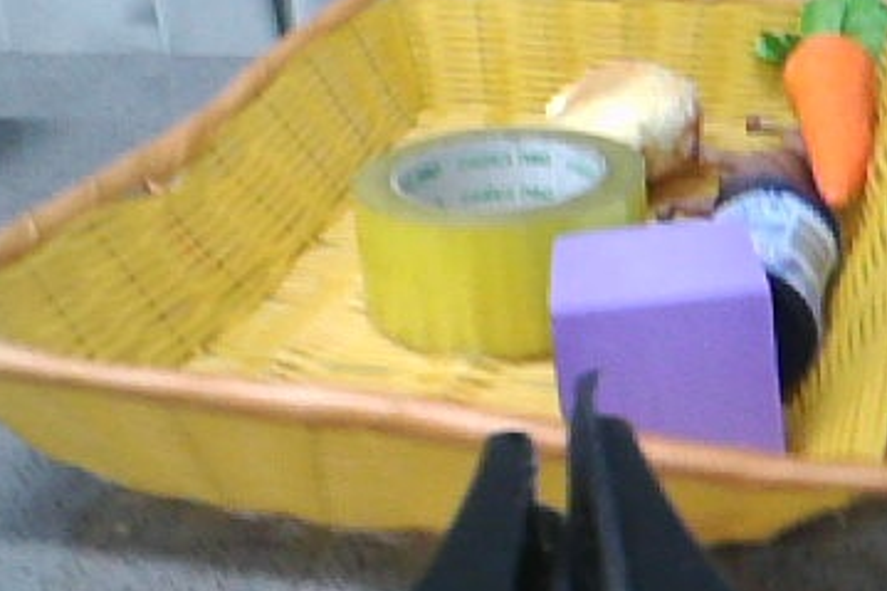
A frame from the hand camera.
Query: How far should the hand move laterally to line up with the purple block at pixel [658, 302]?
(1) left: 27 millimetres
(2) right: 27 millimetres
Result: 2
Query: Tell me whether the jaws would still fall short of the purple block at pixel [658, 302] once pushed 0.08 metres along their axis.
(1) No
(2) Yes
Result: 2
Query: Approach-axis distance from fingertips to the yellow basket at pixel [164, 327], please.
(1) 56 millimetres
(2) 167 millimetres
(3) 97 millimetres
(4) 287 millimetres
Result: 4
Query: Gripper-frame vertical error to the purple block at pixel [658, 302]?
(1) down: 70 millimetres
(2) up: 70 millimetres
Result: 1
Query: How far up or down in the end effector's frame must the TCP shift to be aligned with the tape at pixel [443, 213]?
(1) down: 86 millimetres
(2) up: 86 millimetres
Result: 1
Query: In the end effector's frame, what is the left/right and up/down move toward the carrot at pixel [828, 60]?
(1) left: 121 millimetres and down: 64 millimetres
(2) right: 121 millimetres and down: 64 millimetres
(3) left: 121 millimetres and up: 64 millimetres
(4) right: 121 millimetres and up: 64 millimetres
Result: 2
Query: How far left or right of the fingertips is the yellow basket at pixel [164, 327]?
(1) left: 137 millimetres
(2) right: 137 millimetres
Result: 1
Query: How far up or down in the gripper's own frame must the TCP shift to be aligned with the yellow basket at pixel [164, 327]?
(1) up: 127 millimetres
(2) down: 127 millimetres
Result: 2
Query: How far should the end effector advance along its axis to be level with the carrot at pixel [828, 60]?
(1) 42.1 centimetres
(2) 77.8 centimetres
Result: 1
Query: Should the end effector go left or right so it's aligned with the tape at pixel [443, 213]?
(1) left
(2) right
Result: 1
